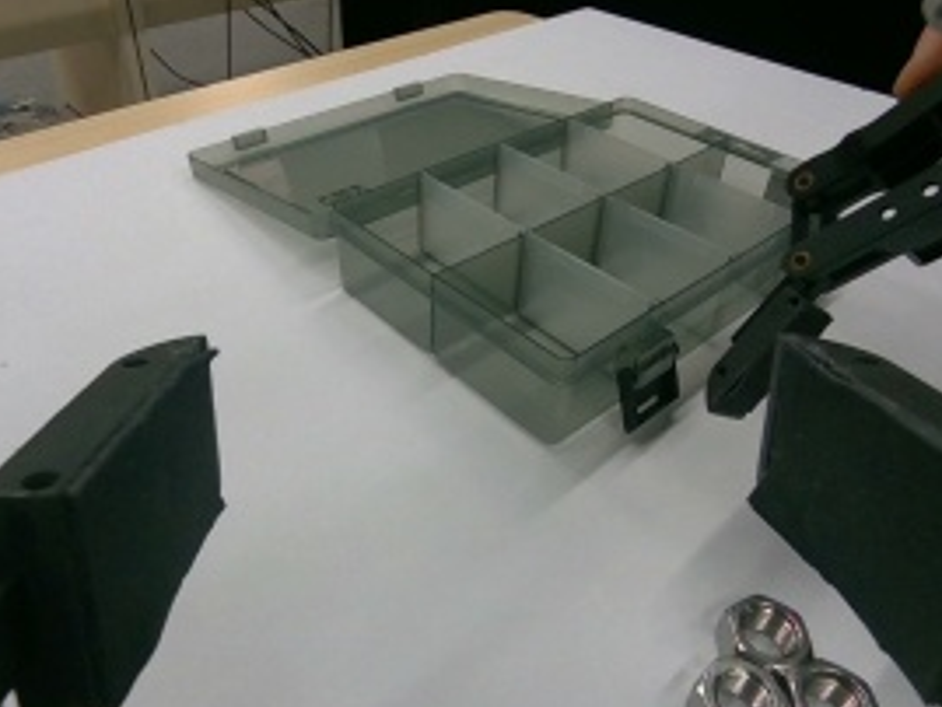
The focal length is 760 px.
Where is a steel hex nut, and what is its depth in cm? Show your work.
Pixel: (761, 631)
Opposite edges: (757, 663), (776, 603)
Apparent size = √((776 - 757)² + (663 - 603)²) = 63 px
Real size ≈ 1.7 cm
Distance = focal length × real size / apparent size = 760 × 1.7 / 63 = 20.5 cm
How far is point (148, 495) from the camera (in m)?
0.079
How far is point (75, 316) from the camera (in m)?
0.315
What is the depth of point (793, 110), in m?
0.507
